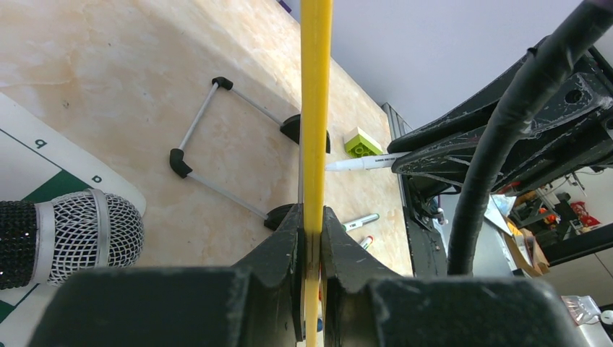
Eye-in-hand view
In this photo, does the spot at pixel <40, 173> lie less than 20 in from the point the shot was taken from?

yes

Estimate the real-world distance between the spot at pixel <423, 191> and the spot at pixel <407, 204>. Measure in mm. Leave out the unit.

59

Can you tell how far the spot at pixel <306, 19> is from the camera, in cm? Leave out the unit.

6.8

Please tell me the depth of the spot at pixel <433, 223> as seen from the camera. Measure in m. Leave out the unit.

0.611

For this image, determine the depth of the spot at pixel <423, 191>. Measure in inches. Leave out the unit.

23.9

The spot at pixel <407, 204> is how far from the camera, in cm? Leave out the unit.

57.1

